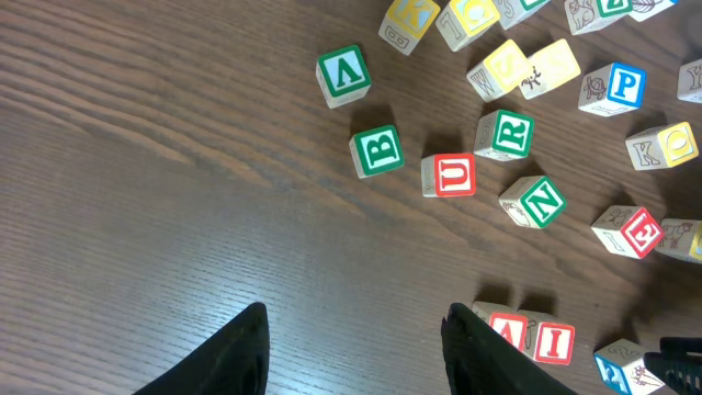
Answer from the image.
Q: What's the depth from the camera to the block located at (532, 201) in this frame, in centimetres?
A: roughly 26.1 cm
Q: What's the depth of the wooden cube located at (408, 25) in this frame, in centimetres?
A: roughly 24.9 cm
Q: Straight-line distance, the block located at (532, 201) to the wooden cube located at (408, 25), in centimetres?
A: roughly 15.5 cm
